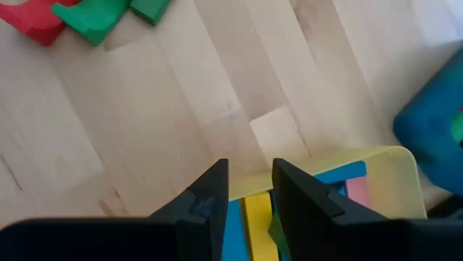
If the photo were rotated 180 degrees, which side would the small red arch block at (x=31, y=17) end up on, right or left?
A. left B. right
B
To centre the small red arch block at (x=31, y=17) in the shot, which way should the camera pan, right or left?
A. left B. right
A
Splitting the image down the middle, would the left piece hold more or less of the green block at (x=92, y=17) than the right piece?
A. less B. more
B
